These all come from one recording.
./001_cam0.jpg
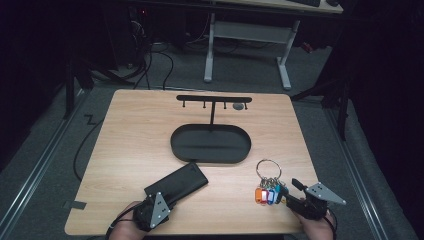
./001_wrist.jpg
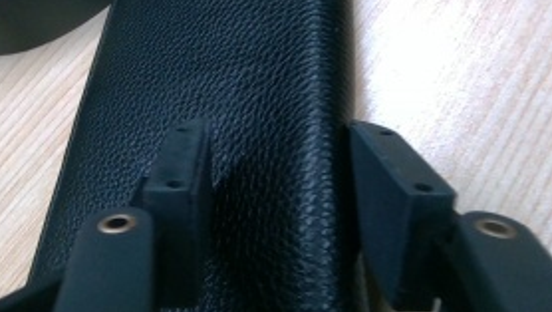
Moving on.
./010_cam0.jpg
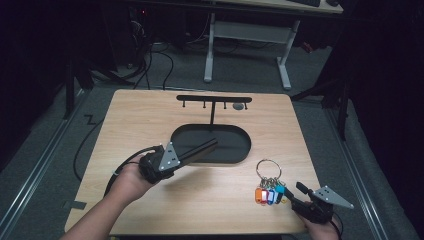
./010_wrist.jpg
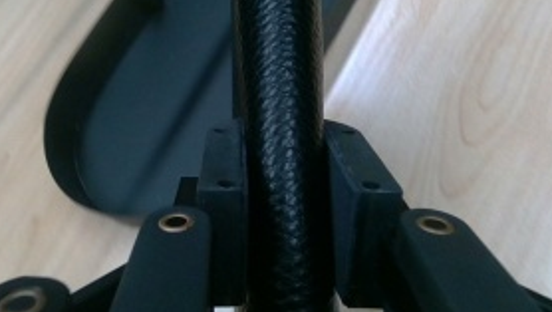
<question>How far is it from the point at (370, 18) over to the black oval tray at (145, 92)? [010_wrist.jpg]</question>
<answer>6.1 inches or so.</answer>
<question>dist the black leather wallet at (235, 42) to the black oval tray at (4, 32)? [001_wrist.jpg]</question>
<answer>5.3 inches or so.</answer>
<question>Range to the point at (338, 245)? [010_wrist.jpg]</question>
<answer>The depth is 3.5 inches.</answer>
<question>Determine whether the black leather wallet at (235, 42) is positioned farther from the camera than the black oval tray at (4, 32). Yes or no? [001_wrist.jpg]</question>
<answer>No</answer>
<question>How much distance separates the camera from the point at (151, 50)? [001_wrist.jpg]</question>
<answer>About 5.6 inches.</answer>
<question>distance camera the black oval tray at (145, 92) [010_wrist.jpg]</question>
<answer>Around 11.5 inches.</answer>
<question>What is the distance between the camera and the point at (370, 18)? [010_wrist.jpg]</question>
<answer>Close to 10.5 inches.</answer>
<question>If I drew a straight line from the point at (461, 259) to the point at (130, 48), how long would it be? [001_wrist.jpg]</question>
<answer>Somewhere around 5.0 inches.</answer>
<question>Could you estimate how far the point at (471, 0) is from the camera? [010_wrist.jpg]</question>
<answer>Close to 10.0 inches.</answer>
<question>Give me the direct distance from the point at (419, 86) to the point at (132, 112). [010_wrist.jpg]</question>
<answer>Close to 7.2 inches.</answer>
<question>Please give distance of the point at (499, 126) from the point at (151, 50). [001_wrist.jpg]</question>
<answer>Straight line: 4.2 inches.</answer>
